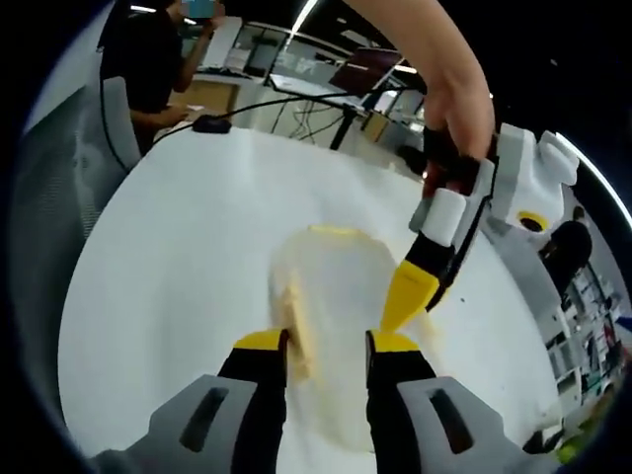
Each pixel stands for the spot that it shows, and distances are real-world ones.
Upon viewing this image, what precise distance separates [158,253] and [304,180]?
0.929 ft

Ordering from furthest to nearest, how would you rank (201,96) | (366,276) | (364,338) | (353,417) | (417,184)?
(201,96) > (417,184) > (366,276) > (364,338) > (353,417)

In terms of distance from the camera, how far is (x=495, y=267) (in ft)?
1.807

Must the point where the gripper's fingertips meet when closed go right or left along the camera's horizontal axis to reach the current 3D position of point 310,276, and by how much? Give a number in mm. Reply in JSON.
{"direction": "left", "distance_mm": 28}

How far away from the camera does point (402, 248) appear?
0.353 metres

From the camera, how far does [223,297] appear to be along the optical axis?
174 millimetres

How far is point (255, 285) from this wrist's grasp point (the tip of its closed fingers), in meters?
0.107

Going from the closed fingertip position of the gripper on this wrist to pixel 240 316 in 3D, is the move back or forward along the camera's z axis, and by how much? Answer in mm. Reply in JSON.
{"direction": "forward", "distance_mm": 41}

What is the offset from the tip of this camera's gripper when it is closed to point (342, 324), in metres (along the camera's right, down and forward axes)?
(0.006, 0.032, 0.077)

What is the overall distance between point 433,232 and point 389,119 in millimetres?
5264

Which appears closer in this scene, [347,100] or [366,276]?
[366,276]

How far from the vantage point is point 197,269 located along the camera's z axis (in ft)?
0.589

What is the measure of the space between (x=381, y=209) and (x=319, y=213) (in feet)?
0.545

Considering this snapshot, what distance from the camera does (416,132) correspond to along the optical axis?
14.407 ft

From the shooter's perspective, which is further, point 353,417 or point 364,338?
point 364,338

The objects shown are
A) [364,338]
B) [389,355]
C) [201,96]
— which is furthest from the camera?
[201,96]

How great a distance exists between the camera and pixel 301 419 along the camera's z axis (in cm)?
12.3

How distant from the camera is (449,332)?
0.831ft

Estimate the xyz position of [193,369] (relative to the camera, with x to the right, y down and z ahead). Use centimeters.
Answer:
(-10.4, 10.2, 11.7)

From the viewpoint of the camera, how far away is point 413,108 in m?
4.526

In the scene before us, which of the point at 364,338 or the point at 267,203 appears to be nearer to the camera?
the point at 364,338

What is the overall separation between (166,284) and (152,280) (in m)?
0.016

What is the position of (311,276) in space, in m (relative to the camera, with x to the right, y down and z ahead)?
(-0.015, 0.040, 0.234)

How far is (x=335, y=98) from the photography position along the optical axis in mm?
507

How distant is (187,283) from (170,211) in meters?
0.108

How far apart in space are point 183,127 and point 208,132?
75mm

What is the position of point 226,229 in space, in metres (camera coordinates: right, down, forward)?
(-0.117, -0.013, 0.230)
